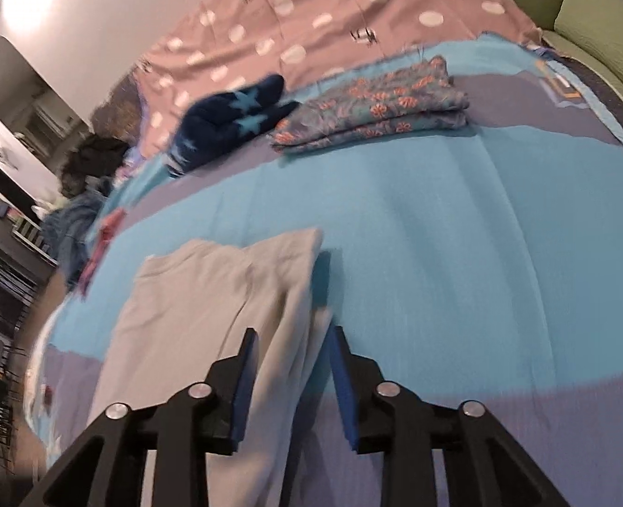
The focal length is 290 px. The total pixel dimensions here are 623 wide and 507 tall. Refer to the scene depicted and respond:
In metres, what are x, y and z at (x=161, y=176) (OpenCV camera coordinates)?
(-0.423, -0.222, 0.713)

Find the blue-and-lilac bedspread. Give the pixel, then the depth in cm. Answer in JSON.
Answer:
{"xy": [463, 249], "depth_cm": 17.2}

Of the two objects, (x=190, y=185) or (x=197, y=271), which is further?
(x=190, y=185)

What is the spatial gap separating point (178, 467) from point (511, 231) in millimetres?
218

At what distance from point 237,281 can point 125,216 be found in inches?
22.84

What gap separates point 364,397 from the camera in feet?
0.256

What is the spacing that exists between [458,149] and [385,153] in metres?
0.071

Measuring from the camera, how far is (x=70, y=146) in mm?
2541

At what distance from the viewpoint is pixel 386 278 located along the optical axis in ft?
0.603

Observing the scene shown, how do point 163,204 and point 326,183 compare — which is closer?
point 326,183

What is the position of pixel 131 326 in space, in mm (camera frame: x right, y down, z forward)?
(-205, 82, 272)

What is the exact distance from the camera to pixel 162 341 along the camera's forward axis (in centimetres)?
22.9

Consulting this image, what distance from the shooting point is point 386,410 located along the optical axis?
0.072 metres

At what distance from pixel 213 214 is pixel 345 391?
0.923 ft

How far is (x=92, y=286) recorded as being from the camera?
414 mm

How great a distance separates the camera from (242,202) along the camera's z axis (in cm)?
30.5

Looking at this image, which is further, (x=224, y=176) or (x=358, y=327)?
(x=224, y=176)

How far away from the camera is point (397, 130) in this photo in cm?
26.3
